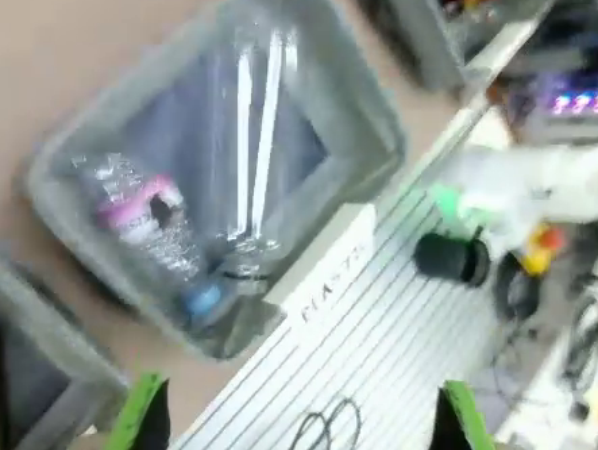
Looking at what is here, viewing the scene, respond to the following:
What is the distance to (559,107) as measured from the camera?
1.958 meters

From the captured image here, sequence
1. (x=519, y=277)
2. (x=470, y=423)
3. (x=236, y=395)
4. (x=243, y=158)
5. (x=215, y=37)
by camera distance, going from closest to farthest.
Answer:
(x=470, y=423) → (x=215, y=37) → (x=243, y=158) → (x=236, y=395) → (x=519, y=277)

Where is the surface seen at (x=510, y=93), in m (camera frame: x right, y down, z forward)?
(0.925, -0.582, 1.961)

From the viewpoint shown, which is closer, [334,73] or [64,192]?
[64,192]

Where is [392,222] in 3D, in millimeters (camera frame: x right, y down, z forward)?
(147, -5, 767)

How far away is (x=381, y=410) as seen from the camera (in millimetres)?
803

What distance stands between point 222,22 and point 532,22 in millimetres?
415

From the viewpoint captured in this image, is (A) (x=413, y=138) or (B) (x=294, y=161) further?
(A) (x=413, y=138)

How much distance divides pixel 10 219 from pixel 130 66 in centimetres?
16.6

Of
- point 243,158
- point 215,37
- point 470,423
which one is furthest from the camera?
point 243,158

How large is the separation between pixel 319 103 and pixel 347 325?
382 mm

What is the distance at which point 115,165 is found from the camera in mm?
384

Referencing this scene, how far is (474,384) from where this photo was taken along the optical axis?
956mm

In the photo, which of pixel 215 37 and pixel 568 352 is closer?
pixel 215 37

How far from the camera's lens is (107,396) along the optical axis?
1.285 feet

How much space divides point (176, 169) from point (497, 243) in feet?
2.019

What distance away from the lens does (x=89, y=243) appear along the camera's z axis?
302mm

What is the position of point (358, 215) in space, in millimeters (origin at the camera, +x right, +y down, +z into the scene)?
(54, -9, 441)

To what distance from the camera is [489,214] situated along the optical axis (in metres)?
0.791

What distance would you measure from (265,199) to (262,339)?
5.73 inches

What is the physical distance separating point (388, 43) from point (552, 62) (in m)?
1.453

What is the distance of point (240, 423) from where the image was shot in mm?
649

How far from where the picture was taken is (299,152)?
493 mm
